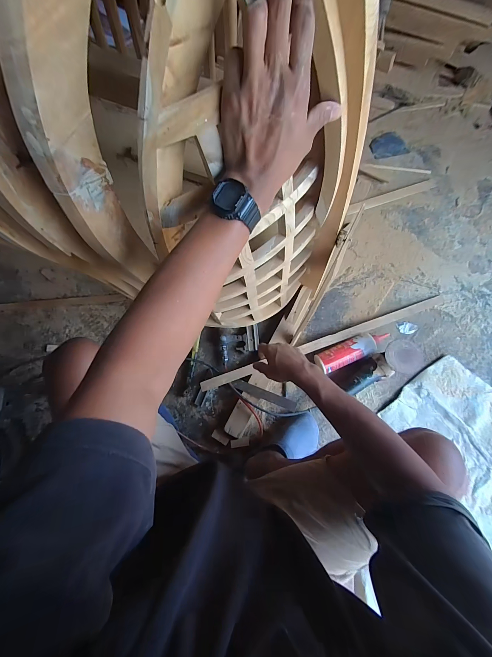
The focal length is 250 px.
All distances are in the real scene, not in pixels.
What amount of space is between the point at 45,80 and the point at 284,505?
2.118ft

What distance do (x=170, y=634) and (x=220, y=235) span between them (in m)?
0.327

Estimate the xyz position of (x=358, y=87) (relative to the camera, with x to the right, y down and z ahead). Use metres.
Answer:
(0.125, -0.268, 0.282)

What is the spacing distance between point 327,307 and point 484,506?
2.278 feet

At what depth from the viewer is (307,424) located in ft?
2.396

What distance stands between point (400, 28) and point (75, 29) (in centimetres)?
129.9

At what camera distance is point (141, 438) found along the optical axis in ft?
0.711

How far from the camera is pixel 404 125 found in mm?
1028

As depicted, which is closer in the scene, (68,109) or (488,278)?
(68,109)

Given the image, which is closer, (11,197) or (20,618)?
(20,618)

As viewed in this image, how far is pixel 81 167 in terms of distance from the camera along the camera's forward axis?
0.925 ft

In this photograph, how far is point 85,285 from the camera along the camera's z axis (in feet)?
2.971

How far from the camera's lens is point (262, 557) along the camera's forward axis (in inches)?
11.47

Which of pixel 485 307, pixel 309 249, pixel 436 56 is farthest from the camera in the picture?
pixel 436 56

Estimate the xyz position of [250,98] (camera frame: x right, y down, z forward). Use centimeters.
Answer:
(0.4, -21.0, 23.2)

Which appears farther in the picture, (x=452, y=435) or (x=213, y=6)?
(x=452, y=435)

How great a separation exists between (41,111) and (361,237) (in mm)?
916

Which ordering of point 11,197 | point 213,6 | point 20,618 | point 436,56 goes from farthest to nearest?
point 436,56, point 11,197, point 213,6, point 20,618

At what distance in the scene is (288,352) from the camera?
51.3cm

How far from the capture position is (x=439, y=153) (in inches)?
39.02

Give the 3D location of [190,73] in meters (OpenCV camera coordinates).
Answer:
(-0.055, -0.252, 0.252)

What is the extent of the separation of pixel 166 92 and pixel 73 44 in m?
0.087

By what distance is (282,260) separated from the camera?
1.655 feet
